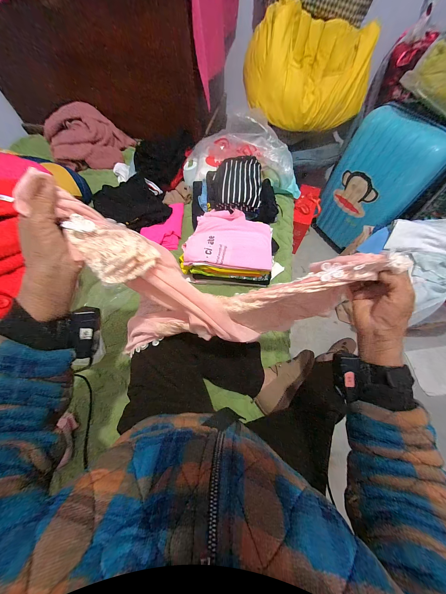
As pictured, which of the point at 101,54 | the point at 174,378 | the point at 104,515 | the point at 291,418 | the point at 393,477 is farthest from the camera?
the point at 101,54

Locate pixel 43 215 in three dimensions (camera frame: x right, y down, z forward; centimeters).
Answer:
(-21.5, -9.9, 23.0)

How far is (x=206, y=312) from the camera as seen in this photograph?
34.9cm

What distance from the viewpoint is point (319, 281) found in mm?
298

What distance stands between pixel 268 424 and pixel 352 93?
135.9 centimetres

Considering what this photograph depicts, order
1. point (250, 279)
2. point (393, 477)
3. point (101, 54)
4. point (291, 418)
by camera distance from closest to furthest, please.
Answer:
point (393, 477) → point (291, 418) → point (250, 279) → point (101, 54)

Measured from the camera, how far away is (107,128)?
35.95 inches

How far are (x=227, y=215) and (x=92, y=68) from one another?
87.4 cm

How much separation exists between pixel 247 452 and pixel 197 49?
46.57 inches

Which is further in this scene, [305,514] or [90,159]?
[90,159]

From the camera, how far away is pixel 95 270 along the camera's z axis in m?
0.27

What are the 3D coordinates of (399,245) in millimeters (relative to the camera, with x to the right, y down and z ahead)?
(732, -214, 786)

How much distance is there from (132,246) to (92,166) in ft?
3.31

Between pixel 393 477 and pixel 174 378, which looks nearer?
pixel 393 477

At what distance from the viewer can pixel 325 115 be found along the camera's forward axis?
87.7 cm

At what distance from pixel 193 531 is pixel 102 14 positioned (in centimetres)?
132.7

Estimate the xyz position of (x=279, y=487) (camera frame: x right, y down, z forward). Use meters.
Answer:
(0.053, 0.178, 0.177)

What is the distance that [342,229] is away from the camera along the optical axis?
117.0cm

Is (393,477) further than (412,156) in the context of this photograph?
No

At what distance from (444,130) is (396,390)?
3.403ft

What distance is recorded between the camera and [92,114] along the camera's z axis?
34.26 inches

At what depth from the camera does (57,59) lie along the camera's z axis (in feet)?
2.56

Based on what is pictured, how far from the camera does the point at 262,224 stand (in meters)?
0.66
